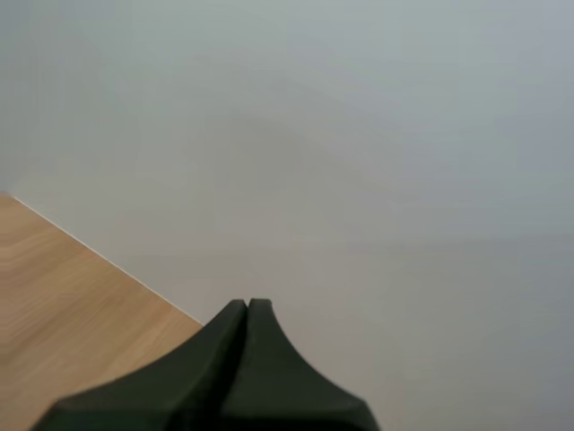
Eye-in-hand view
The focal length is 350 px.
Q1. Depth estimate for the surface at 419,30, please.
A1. approximately 29.4 cm

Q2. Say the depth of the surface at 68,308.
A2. approximately 52.7 cm

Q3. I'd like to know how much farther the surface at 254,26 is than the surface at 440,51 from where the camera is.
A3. approximately 5.2 cm

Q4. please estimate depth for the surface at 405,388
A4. approximately 46.7 cm

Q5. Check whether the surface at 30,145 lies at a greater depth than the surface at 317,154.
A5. yes

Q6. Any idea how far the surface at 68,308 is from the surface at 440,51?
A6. approximately 59.2 cm

